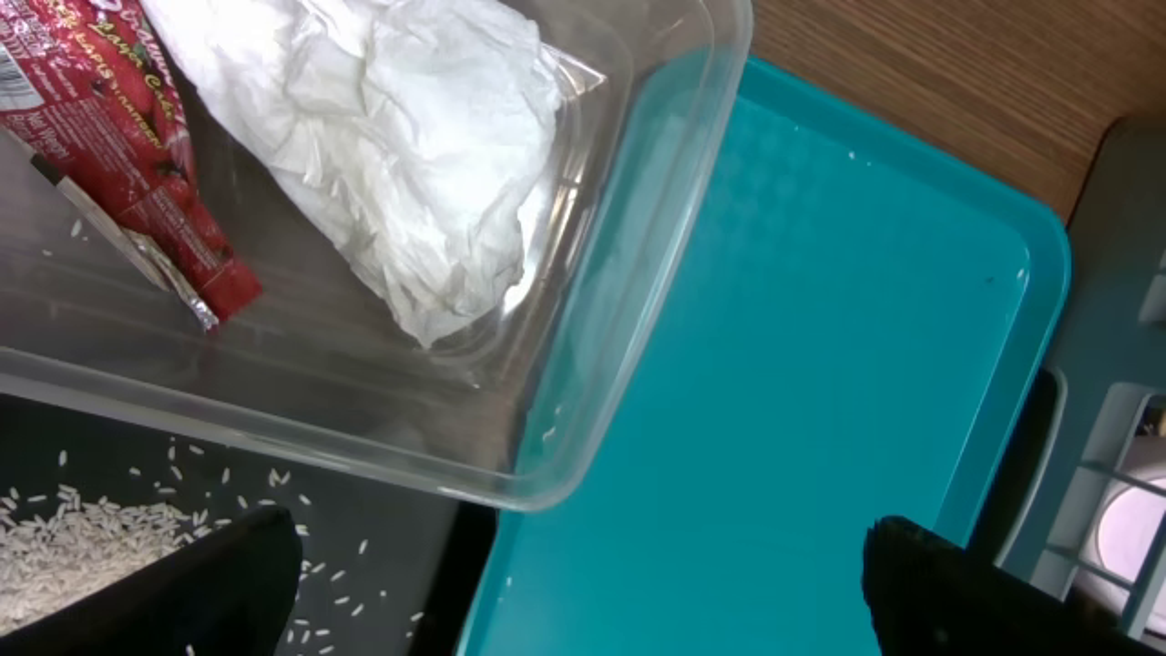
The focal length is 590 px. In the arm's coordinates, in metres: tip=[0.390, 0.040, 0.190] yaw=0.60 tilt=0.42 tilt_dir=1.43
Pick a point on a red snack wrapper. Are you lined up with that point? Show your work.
Red snack wrapper: pixel (92, 106)
Spot straight below the gripper: (466, 341)
Offset right in the picture ~ -0.123 m
Offset up in the picture ~ 0.089 m
Picture right, in the arm's axes = (cos(yaw), sin(yaw)) = (cos(0.60), sin(0.60)) = (0.825, 0.565)
Picture up, in the arm's axes = (-sin(yaw), cos(yaw)) = (-0.565, 0.825)
Move = offset right * picture right + offset up * picture up = -0.123 * (0.825, 0.565) + 0.089 * (-0.565, 0.825) = (-0.152, 0.004) m
New position = tip + move = (0.390, 0.040) + (-0.152, 0.004) = (0.238, 0.044) m
Distance to move = sqrt((-0.152)**2 + 0.004**2) = 0.152 m
Lined up (within 0.02 m)? 0.152 >= 0.02, so no
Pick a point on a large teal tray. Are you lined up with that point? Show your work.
Large teal tray: pixel (815, 418)
Spot straight below the gripper: (466, 341)
Offset right in the picture ~ 0.199 m
Offset up in the picture ~ -0.055 m
Picture right, in the arm's axes = (cos(yaw), sin(yaw)) = (cos(0.60), sin(0.60)) = (0.825, 0.565)
Picture up, in the arm's axes = (-sin(yaw), cos(yaw)) = (-0.565, 0.825)
Move = offset right * picture right + offset up * picture up = 0.199 * (0.825, 0.565) + (-0.055) * (-0.565, 0.825) = (0.195, 0.067) m
New position = tip + move = (0.390, 0.040) + (0.195, 0.067) = (0.585, 0.107) m
Distance to move = sqrt(0.195**2 + 0.067**2) = 0.206 m
Lined up (within 0.02 m)? 0.206 >= 0.02, so no
